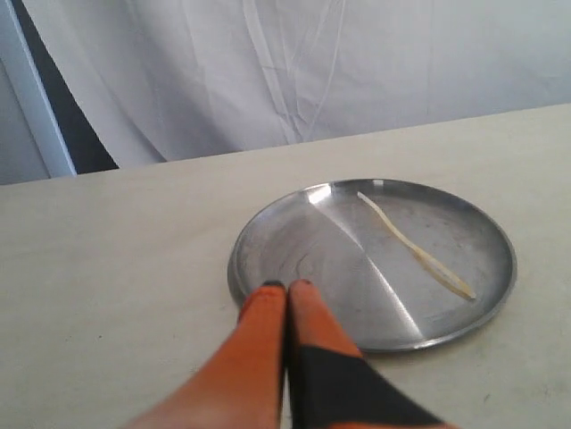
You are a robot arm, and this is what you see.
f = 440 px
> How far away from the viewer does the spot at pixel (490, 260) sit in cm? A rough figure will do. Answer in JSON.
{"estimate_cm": 40}
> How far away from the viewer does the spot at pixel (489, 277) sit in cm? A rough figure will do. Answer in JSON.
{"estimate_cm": 39}
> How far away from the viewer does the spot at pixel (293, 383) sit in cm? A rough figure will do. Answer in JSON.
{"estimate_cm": 10}
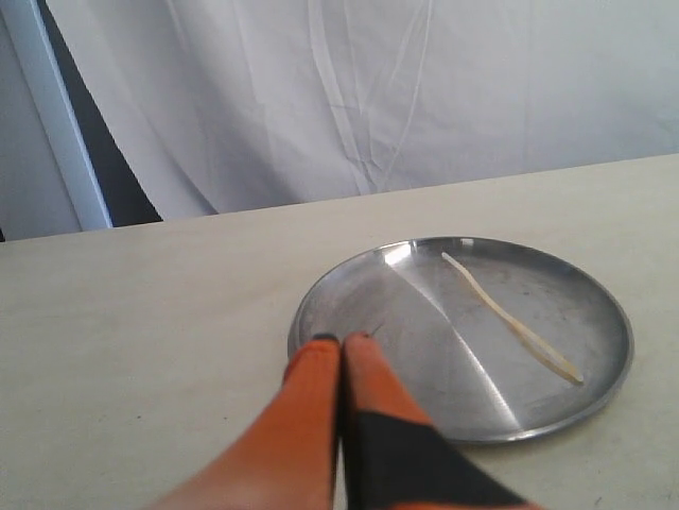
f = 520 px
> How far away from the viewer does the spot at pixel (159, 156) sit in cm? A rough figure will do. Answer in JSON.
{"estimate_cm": 79}
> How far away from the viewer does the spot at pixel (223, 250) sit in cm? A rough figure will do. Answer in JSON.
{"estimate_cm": 60}
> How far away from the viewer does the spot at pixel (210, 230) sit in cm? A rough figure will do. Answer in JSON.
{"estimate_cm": 65}
